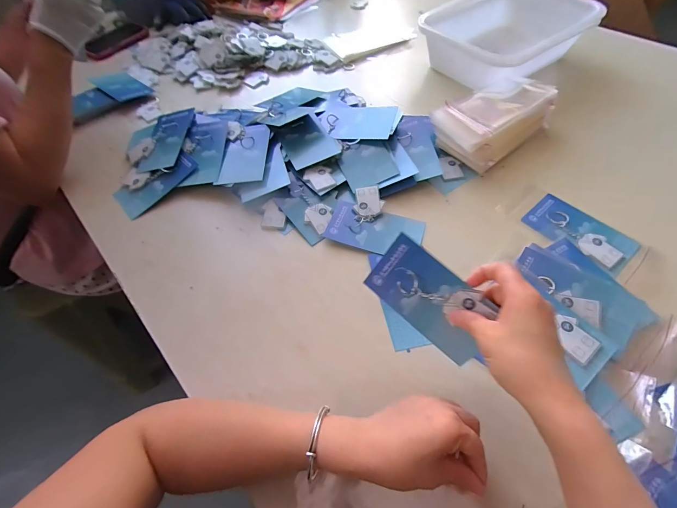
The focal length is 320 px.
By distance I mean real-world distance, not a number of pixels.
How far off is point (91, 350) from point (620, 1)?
219.4cm

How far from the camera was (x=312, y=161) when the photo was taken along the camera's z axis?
530 mm

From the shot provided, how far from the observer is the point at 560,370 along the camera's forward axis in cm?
22.6

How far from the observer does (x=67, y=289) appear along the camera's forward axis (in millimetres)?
682

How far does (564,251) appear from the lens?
428 mm

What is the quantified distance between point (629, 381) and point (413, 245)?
251mm

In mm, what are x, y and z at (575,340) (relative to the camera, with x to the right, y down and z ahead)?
(259, 94, 345)

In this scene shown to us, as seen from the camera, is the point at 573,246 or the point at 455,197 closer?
the point at 573,246

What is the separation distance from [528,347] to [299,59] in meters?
0.785

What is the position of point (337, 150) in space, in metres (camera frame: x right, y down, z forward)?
(0.000, -0.176, 0.539)

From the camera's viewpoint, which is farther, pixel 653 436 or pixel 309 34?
pixel 309 34

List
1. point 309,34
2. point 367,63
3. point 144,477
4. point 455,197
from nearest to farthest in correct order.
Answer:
point 144,477 < point 455,197 < point 367,63 < point 309,34

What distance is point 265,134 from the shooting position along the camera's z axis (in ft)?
1.855

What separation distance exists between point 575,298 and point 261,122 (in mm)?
563

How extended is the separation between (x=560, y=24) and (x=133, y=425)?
1034mm

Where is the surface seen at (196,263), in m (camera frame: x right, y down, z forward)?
(-0.200, 0.013, 0.453)

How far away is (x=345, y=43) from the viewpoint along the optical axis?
4.287 ft

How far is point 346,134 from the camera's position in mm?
557

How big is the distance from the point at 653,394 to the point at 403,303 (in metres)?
0.252

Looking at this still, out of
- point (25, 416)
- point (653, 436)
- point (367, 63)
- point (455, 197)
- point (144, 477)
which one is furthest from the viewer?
point (25, 416)

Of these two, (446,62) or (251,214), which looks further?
(446,62)

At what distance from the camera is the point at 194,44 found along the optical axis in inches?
30.33

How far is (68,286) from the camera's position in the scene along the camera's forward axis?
671 mm
